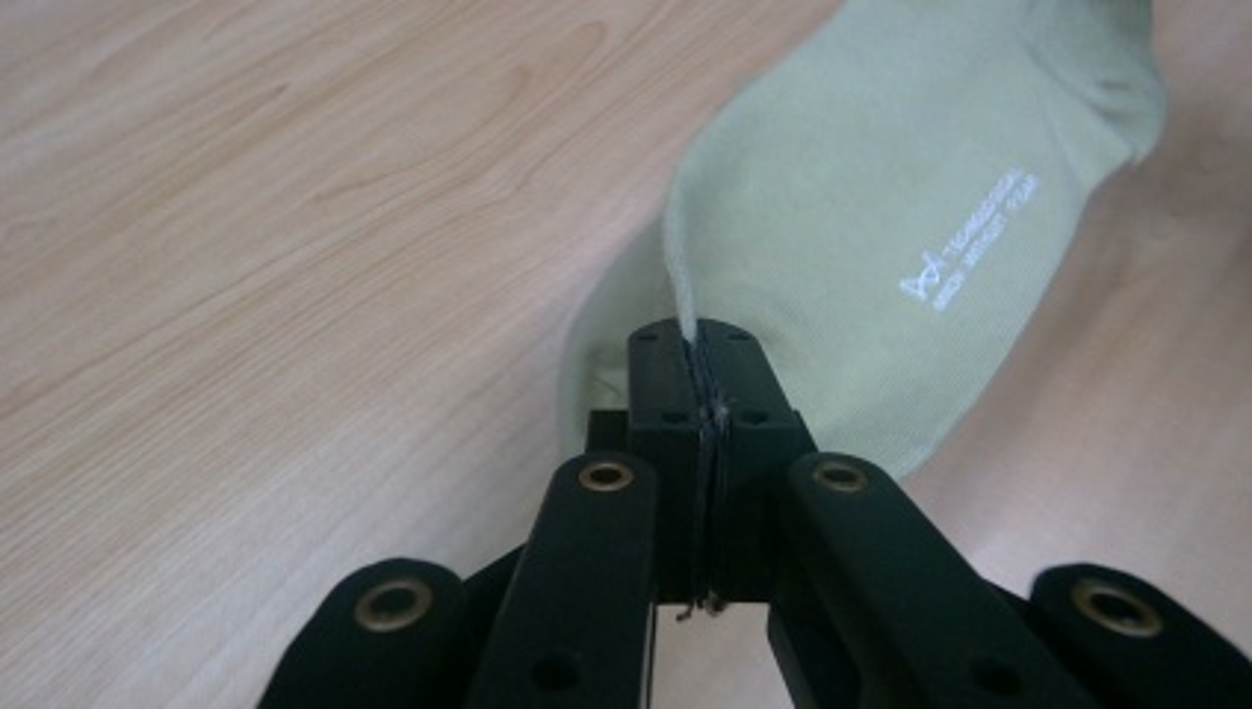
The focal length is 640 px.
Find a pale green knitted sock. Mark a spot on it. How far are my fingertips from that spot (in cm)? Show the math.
Where the fingertips would meet: pixel (681, 397), depth ≈ 11.4 cm
Pale green knitted sock: pixel (902, 234), depth ≈ 13.7 cm
Ahead = object depth - fingertip depth = 13.7 - 11.4 = 2.3 cm
Right of the fingertips ≈ 5.0 cm
Down from the fingertips ≈ -3.3 cm
Total distance = √(ahead² + right² + down²) = √(2.3² + 5.0² + (-3.3)²) = 6.4 cm
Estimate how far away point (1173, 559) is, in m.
0.17
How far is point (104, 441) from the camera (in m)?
0.18
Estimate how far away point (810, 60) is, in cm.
15.1
